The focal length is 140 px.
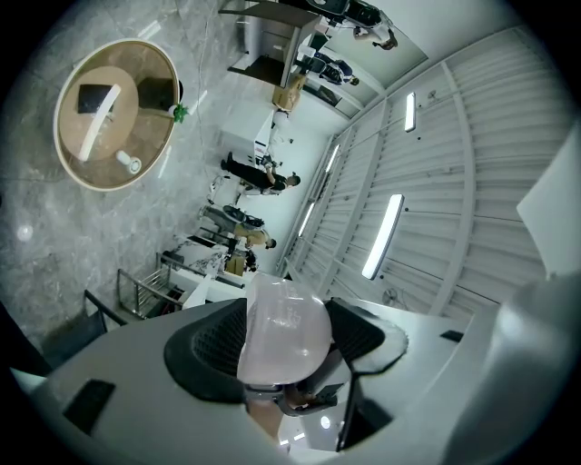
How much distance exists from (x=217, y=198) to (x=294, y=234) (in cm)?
327.4

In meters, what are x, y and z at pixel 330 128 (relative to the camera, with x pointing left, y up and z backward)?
(-1.721, 4.505, -4.996)

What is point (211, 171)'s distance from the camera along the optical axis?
2139 mm

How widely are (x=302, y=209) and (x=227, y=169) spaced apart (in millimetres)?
3285

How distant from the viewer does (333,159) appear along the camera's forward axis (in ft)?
15.025

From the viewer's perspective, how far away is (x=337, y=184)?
13.830 feet

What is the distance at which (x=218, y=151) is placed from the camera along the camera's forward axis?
78.80 inches

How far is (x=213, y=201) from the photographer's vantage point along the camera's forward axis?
2889 millimetres

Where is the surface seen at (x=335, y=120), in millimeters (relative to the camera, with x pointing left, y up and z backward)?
(-1777, 4503, -4470)

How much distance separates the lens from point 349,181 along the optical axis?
3.590 meters

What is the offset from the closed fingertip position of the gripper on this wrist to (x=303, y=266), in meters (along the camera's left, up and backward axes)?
(-0.391, -1.054, -4.196)

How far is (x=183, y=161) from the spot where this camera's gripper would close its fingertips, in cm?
193.0

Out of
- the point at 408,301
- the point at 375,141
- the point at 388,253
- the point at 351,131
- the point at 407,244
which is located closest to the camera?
the point at 408,301

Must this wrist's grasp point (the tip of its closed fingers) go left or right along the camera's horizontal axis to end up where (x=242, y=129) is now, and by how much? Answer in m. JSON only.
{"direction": "left", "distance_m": 0.764}

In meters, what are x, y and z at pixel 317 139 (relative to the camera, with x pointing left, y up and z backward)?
(-1.168, 4.164, -5.406)

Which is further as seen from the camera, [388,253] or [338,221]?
[338,221]

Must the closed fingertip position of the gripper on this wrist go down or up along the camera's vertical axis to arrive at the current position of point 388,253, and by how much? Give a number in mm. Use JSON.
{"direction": "down", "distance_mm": 265}

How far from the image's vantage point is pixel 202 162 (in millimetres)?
1694

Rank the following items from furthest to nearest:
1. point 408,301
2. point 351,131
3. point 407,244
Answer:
point 351,131 > point 407,244 > point 408,301

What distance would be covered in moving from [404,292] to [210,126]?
3.258 metres

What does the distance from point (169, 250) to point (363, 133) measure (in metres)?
5.745

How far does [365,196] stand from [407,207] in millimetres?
1052

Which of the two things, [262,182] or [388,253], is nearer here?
[388,253]

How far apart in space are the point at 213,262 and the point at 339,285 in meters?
2.278

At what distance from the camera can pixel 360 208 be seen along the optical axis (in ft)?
8.734

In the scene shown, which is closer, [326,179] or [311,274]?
[311,274]

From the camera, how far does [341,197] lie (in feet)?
12.053
